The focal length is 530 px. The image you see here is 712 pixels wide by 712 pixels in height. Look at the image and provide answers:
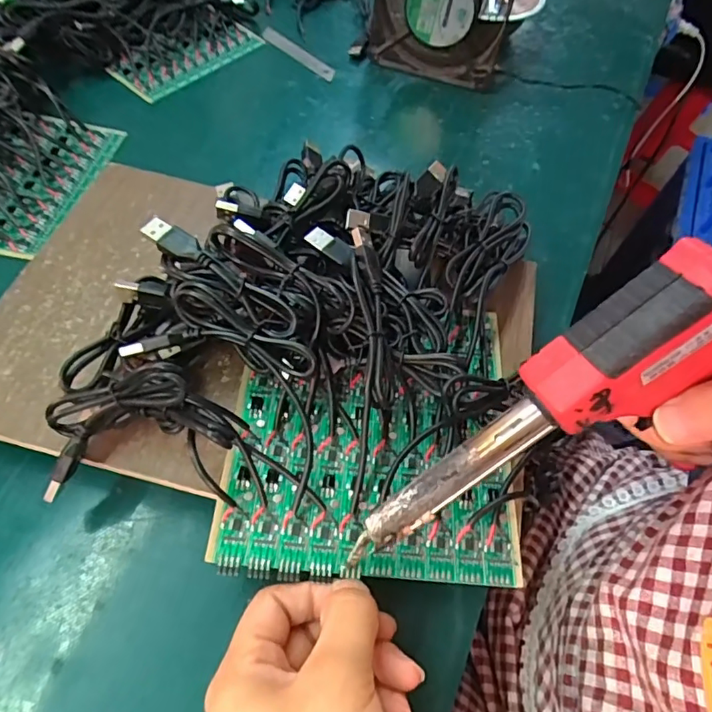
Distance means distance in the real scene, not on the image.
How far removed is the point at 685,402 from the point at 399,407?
0.422 ft

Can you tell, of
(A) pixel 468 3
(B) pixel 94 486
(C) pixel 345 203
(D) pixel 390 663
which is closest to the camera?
(D) pixel 390 663

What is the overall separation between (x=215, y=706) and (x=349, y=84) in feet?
1.597

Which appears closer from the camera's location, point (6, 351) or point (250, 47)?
point (6, 351)

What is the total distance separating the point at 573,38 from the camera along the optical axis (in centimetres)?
58.2

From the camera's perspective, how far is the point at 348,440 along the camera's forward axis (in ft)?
0.880

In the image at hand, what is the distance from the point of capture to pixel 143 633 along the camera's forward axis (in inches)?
9.62

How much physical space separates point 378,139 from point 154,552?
366mm

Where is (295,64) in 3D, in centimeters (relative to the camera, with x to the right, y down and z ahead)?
(-5.6, -27.2, 49.3)

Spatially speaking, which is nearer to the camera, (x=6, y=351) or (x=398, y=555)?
(x=398, y=555)

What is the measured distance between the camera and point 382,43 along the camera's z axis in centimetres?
49.0

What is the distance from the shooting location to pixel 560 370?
7.63 inches

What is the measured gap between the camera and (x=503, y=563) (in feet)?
0.799

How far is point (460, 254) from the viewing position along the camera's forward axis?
0.309 meters

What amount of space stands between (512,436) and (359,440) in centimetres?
8.6

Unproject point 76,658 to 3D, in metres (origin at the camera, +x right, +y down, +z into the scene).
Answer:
(-0.125, 0.136, 0.237)

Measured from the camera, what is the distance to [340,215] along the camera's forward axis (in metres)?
0.324

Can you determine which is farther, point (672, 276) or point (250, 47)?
point (250, 47)

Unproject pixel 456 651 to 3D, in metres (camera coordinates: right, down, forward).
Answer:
(0.047, 0.139, 0.248)

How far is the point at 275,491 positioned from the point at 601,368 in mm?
153

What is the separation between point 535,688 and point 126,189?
404 mm

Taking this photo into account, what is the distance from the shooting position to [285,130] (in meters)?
0.445

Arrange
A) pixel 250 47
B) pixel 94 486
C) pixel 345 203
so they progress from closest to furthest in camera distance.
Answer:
pixel 94 486 → pixel 345 203 → pixel 250 47
